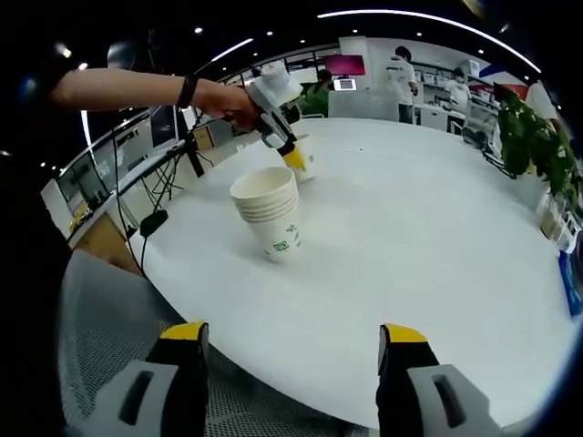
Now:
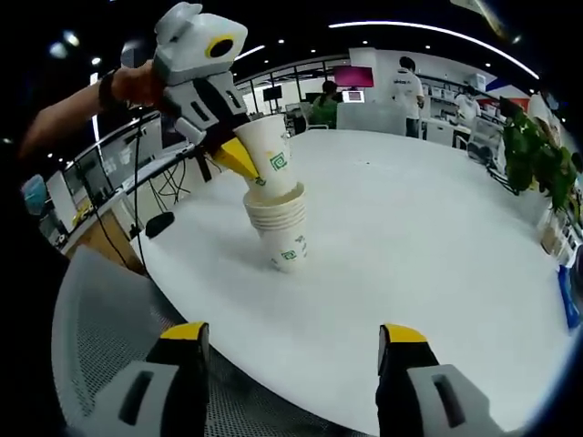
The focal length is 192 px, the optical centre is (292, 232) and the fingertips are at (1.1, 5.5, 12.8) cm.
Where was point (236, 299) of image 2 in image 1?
[232, 293]
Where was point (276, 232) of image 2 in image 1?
[266, 223]
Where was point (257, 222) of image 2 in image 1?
[246, 214]
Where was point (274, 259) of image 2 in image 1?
[267, 251]
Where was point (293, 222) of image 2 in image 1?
[283, 212]
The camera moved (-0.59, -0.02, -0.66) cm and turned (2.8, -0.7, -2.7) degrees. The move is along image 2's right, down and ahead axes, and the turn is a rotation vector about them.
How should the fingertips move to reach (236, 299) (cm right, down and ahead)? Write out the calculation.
Match in image 1: (232, 293)
Lens distortion: small
Without the rotation = (232, 293) rotated by (-2.8, 0.7, 2.7) degrees = (231, 300)
Shift in x = 231 − 236 = -5 px, too small to triangulate
Depth by eye ≈ 24.8 cm
Right of the camera ≈ -7.8 cm
Down from the camera ≈ 9.3 cm
From the fingertips = (right, down, depth) − fingertips = (-7.8, 9.3, 24.8) − (1.1, 5.5, 12.8) = (-8.9, 3.8, 12.0) cm
Is that point where the fingertips would close? no
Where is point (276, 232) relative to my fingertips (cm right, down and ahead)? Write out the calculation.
Match in image 1: (266, 223)
Lens distortion: small
Without the rotation = (266, 223) rotated by (-2.8, 0.7, 2.7) degrees = (269, 231)
Shift in x = 269 − 276 = -7 px, too small to triangulate
Depth by eye ≈ 21.7 cm
Right of the camera = (x − centre x) × depth / focal length = (276 − 292) × 21.7 / 192 = -1.8 cm
Down from the camera = (y − centre y) × depth / focal length = (232 − 232) × 21.7 / 192 = 0.0 cm
From the fingertips = (right, down, depth) − fingertips = (-1.8, 0.0, 21.7) − (1.1, 5.5, 12.8) = (-2.9, -5.5, 8.9) cm
Is that point where the fingertips would close? no
